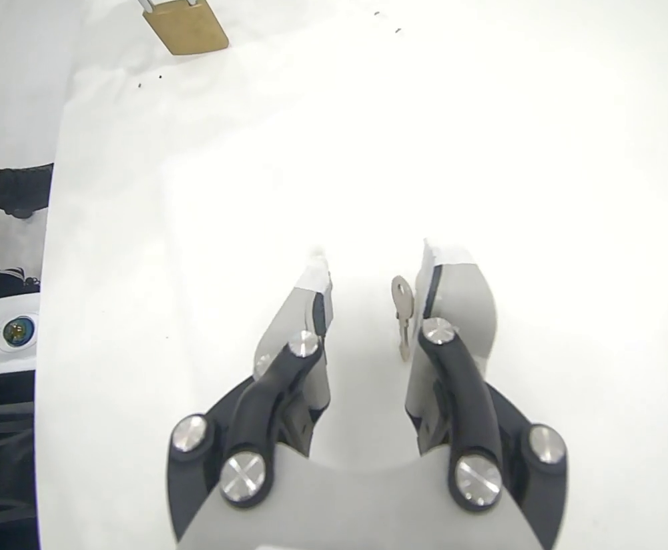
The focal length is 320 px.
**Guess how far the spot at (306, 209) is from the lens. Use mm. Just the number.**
170

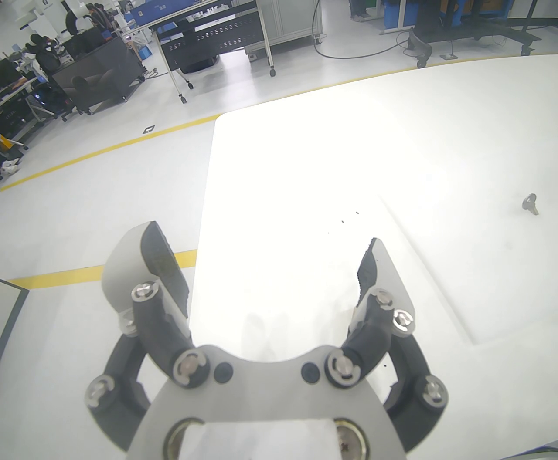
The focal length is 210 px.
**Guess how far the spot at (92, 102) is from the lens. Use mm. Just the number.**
2683

